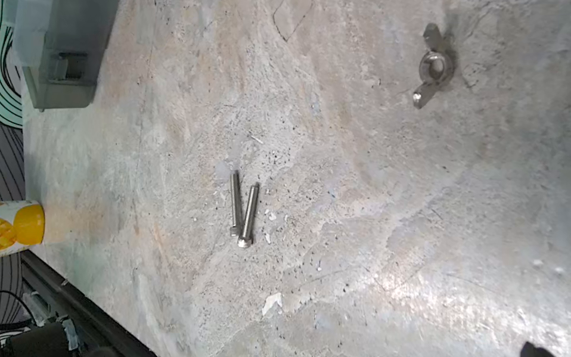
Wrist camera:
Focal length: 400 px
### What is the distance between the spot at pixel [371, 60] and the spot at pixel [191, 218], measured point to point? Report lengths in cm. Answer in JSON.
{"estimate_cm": 18.1}

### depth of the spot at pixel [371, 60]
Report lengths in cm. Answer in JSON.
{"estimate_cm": 17.1}

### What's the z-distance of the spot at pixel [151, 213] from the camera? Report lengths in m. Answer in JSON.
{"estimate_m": 0.346}

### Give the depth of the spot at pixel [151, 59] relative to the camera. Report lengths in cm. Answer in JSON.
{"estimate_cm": 32.5}

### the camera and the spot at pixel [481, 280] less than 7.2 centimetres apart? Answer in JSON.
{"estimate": false}

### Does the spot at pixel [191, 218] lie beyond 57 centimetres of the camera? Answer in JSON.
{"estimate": false}

